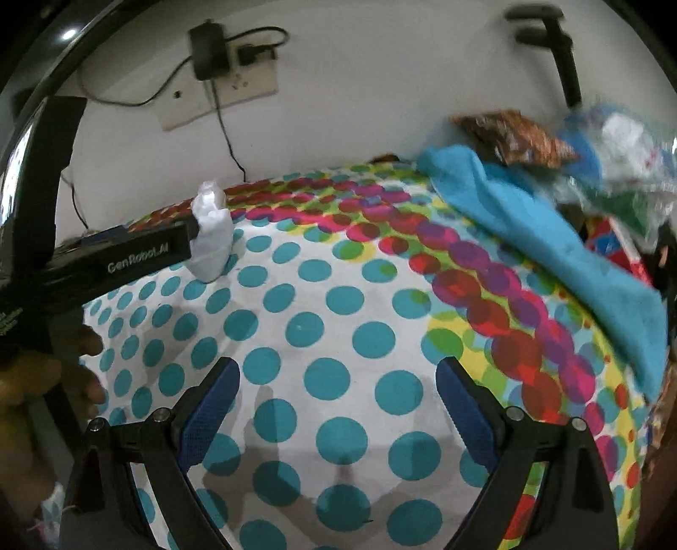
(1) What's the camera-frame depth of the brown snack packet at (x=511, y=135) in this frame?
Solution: Roughly 18.3 centimeters.
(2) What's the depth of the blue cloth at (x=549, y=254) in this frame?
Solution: Roughly 13.3 centimeters.
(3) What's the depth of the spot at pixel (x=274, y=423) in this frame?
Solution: Roughly 11.8 centimeters.
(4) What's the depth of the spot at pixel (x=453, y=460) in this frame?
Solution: Roughly 9.2 centimeters.
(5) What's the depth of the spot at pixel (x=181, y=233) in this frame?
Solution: Roughly 11.2 centimeters.
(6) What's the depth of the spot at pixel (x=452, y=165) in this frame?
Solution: Roughly 21.9 centimeters.
